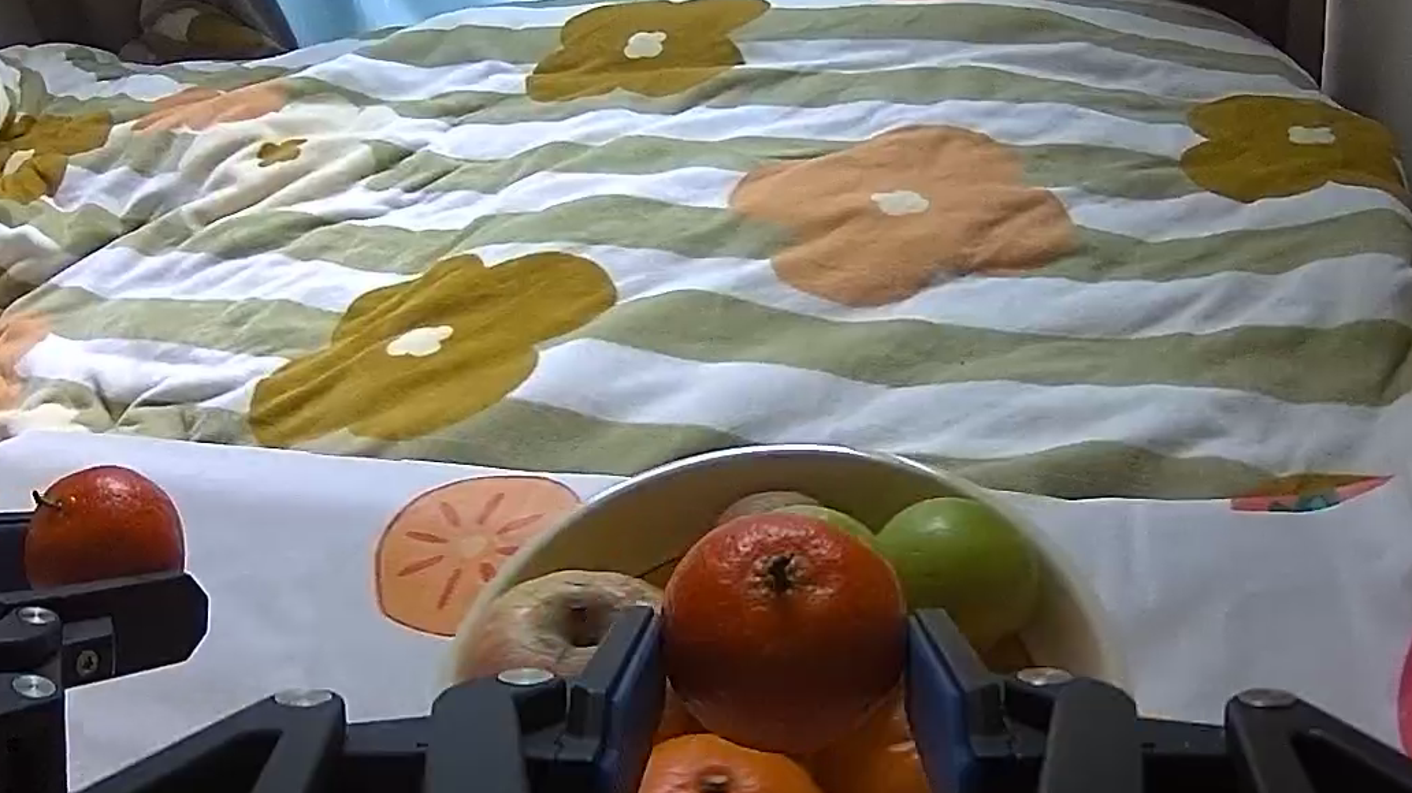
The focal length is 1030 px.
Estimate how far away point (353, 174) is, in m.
1.030
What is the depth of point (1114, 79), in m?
1.016
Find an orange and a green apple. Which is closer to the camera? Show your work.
Orange: pixel (780, 614), depth ≈ 12.7 cm
Green apple: pixel (955, 553), depth ≈ 28.8 cm
Comparison: 12.7 < 28.8
Closer to the camera: orange
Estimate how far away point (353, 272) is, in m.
0.898
